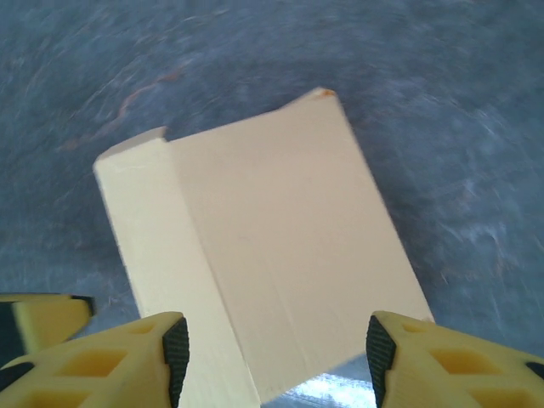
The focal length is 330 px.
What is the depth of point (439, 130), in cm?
21.6
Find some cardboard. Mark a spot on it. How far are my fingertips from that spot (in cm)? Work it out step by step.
Where the fingertips would meet: pixel (276, 326), depth ≈ 9.3 cm
Cardboard: pixel (253, 229), depth ≈ 17.3 cm
Forward = object depth - fingertip depth = 17.3 - 9.3 = 8.0 cm
Right of the fingertips ≈ -1.2 cm
Down from the fingertips ≈ -2.1 cm
Straight-line distance = √(forward² + right² + down²) = √(8.0² + (-1.2)² + (-2.1)²) = 8.4 cm
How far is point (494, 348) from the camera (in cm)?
6.8
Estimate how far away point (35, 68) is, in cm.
35.9
